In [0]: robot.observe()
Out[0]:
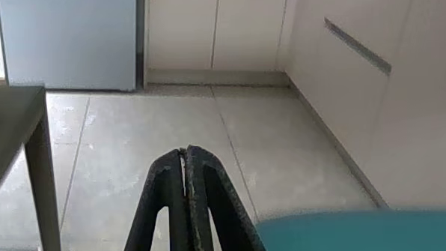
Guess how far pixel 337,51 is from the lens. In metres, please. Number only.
1.89
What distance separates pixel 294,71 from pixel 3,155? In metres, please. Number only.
1.86
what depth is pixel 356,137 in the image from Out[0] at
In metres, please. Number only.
1.72
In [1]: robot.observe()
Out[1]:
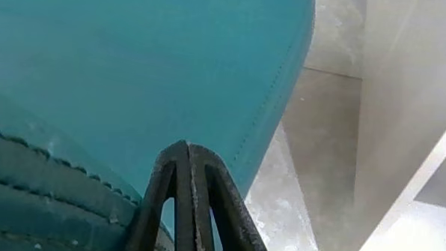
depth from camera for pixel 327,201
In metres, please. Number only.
1.01
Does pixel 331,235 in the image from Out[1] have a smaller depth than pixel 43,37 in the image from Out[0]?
yes
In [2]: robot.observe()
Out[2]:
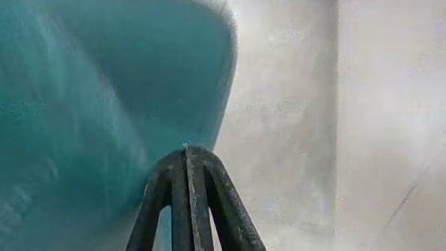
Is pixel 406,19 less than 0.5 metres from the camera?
no
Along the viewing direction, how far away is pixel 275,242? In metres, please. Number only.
1.00
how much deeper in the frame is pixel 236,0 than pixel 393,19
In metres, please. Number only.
0.90
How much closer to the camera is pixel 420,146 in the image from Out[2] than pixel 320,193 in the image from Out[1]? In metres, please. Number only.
0.39
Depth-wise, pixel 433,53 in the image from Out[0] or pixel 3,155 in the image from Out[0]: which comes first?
pixel 3,155 in the image from Out[0]
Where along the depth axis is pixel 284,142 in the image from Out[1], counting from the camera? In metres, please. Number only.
1.11
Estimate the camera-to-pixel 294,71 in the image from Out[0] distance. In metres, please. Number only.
2.36
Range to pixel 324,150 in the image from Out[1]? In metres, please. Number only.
1.11
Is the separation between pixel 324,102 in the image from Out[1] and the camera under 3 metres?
yes
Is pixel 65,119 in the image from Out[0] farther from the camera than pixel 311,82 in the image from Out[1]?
yes
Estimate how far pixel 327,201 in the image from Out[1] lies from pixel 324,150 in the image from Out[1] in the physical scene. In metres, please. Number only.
0.14
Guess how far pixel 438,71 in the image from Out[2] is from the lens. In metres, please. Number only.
0.65
